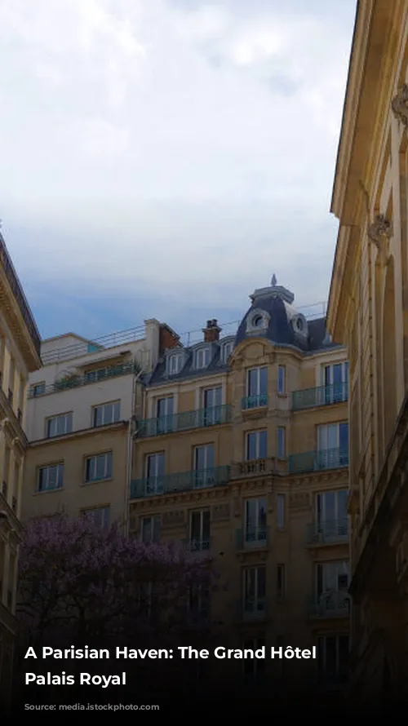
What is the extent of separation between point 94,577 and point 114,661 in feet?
11.9

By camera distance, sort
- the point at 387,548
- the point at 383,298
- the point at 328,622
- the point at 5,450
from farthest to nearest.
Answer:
the point at 328,622 → the point at 5,450 → the point at 383,298 → the point at 387,548

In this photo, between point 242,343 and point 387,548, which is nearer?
point 387,548

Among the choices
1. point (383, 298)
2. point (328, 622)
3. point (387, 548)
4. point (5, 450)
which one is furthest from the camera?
point (328, 622)

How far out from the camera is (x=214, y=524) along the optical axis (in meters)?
60.0

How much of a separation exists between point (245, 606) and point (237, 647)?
5.91ft

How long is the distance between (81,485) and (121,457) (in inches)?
99.5

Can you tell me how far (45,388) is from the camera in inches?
2746

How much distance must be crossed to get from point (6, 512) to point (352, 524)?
44.4 ft

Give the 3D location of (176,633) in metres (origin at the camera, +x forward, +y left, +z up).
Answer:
(56.88, 1.17, -11.54)

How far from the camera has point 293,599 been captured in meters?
56.6

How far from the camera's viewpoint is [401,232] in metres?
23.2

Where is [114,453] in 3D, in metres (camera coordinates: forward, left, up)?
(64.44, 4.32, -4.36)

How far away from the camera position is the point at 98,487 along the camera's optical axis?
6406 cm

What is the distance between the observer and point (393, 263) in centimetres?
2544

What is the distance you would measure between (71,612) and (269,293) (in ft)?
59.2

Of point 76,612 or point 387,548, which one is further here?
point 76,612

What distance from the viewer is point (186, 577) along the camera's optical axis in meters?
57.8

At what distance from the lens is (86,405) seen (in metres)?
66.7

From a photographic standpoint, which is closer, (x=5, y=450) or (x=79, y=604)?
(x=5, y=450)

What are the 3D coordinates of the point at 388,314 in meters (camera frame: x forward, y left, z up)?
(27.31, -3.77, 0.99)

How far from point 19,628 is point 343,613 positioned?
526 inches

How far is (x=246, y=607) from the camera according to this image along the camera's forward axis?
57562 mm
